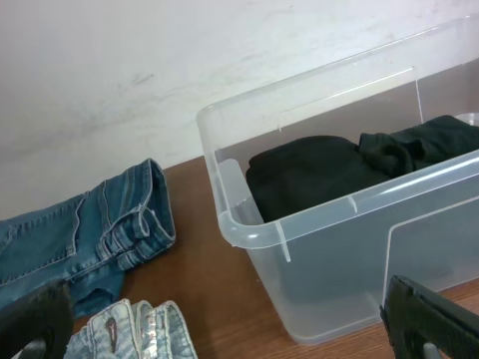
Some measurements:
Is the denim seen at (76, 242) less than 900 mm from the gripper's fingertips?
yes

Measure the sideways offset of the container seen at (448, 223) from the jaws. No need to be exact. Reply in plain English.
141 mm to the right to line up with the container.

gripper to the black garment seen at (317, 169): go left or go right? Tell me briefly.
Easy: right.

